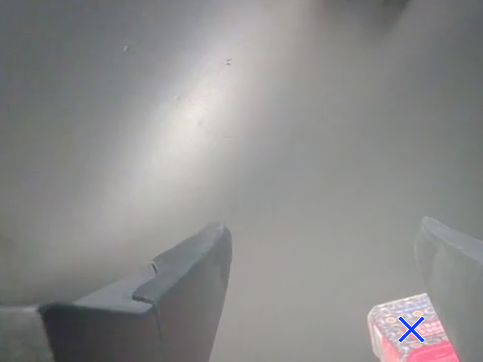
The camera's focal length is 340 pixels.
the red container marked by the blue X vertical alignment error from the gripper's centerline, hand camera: Down by 12 cm
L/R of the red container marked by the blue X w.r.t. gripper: Right
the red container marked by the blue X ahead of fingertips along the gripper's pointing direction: 9 cm
